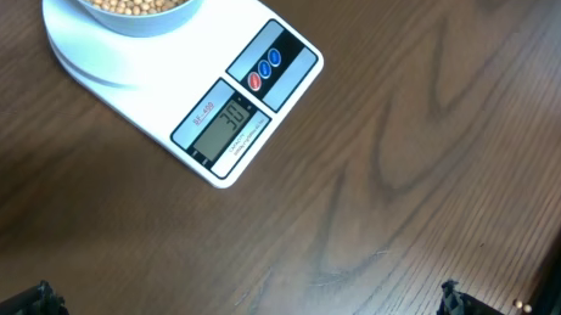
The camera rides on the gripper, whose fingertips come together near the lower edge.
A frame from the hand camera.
**up or down, end-effector frame, gripper line to the bowl at pixel (149, 26), how far
Tell me briefly.**
Target offset 4.4 cm up.

**Distance between end-effector fingertips and the scale at pixel (206, 83)? Tell me briefly.**
Estimated at 25.4 cm.

**State whether the bowl at pixel (149, 26) appears left or right of the gripper. Tell me briefly.**
Left.

**tcp to the bowl at pixel (149, 26) along the approach axis, how far
Tell me briefly.**
Around 22.4 cm forward.

